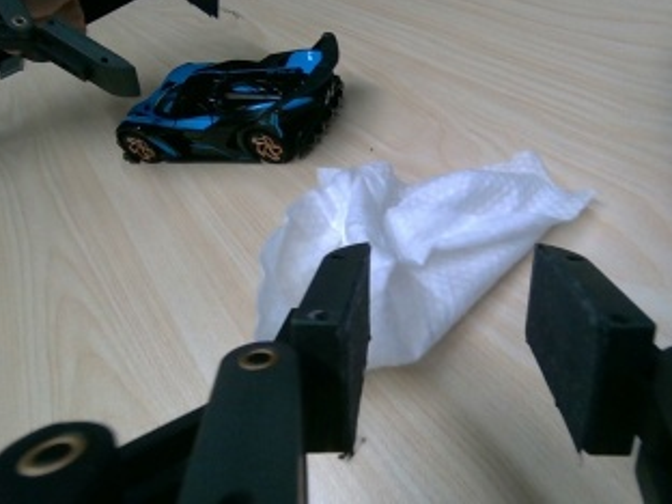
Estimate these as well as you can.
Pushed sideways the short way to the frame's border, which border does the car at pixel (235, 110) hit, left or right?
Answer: Left.
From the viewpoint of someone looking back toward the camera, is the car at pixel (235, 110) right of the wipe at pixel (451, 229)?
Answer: Yes.
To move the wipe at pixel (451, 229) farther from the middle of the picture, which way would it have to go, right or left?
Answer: Right.
